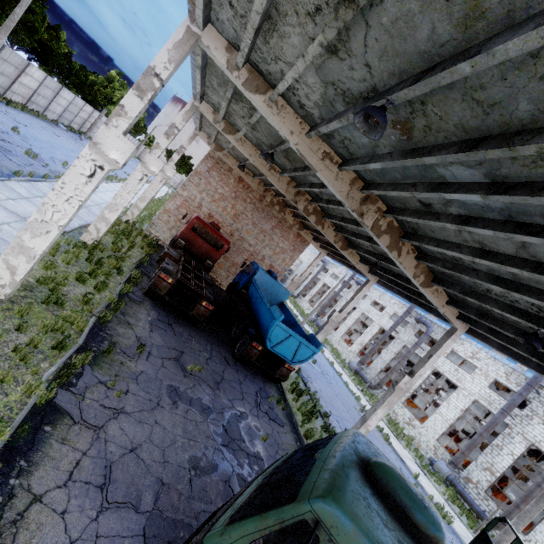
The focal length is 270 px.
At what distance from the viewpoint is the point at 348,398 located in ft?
73.2

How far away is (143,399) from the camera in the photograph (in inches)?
279

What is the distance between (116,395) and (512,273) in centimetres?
974

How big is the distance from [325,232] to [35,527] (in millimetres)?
13812

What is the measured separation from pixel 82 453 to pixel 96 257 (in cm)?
862

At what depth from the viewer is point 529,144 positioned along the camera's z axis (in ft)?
10.6

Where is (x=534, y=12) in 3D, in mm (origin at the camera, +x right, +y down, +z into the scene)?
(2327, -2305, 2414)

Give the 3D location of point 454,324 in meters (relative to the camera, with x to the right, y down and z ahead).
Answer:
(7.20, 2.06, 10.73)

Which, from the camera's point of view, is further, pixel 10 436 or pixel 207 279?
pixel 207 279

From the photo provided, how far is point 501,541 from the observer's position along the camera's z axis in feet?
42.4

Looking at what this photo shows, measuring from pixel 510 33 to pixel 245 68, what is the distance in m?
5.44

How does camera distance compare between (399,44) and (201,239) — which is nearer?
(399,44)

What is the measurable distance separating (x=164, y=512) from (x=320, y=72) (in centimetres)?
881

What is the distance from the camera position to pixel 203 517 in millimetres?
5676

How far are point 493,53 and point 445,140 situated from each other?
6.43 ft

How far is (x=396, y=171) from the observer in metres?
6.31

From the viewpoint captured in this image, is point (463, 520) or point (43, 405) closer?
point (43, 405)

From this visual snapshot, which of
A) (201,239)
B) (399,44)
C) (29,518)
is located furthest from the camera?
(201,239)

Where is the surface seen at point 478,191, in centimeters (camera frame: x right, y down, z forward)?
(354, -138, 467)

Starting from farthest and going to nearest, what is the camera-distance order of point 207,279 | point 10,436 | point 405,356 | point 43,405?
point 405,356 → point 207,279 → point 43,405 → point 10,436

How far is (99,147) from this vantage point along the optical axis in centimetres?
614

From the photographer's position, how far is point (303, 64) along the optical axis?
464 centimetres

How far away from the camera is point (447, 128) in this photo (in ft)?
13.8
